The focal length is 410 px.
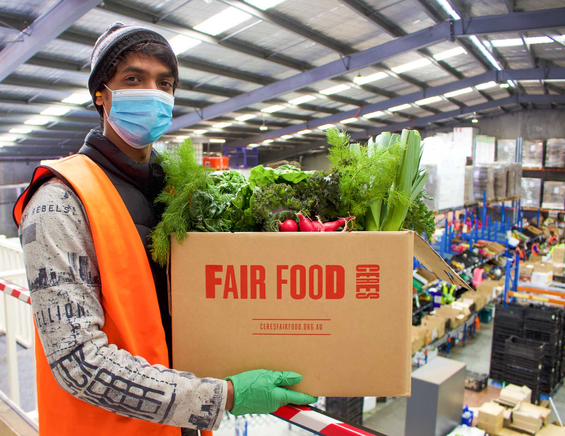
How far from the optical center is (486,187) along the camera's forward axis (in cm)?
770

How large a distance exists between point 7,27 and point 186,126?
6.01 m

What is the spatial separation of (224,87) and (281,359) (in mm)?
8827

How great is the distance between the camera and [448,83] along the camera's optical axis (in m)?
11.8

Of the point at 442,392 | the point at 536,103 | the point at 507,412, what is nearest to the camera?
the point at 442,392

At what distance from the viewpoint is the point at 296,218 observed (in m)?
1.13

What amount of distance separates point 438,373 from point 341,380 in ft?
9.64

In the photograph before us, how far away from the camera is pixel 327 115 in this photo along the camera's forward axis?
14.2m

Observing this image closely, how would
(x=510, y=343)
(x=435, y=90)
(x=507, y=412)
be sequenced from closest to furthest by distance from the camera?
1. (x=507, y=412)
2. (x=510, y=343)
3. (x=435, y=90)

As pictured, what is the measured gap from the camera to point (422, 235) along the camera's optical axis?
134 cm

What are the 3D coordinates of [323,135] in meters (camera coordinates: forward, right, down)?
(18.36, 1.83, -3.68)

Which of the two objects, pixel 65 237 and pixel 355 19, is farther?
pixel 355 19

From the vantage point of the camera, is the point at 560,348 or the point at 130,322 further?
the point at 560,348

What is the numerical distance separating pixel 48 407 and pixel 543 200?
651 inches

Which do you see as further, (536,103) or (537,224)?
(536,103)

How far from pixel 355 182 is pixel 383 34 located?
7088 millimetres

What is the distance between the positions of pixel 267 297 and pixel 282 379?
218mm

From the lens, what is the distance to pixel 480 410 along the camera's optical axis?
170 inches

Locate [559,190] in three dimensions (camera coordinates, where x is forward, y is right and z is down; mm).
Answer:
(14078, 9429, -931)

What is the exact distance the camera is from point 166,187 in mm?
1227

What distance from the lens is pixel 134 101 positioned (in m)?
1.20

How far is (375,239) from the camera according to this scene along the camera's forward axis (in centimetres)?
107

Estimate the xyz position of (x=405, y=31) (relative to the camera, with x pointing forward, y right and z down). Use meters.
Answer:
(7.36, 2.18, -3.32)
